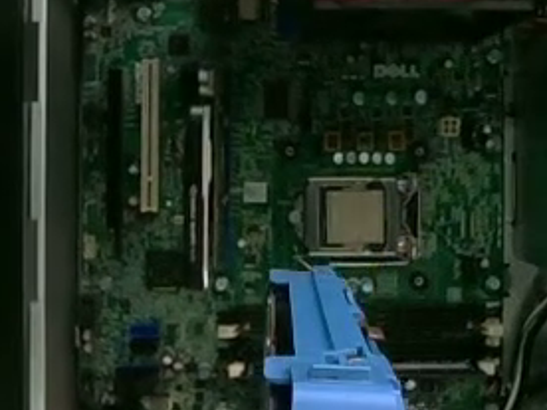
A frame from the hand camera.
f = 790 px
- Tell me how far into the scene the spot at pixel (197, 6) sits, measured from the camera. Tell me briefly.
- About 44.5 centimetres.
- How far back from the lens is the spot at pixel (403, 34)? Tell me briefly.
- I'd say 40.1 centimetres.
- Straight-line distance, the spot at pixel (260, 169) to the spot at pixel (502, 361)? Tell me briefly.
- Around 17.9 centimetres.
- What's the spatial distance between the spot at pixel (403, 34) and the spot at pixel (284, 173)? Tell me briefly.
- About 10.5 centimetres.
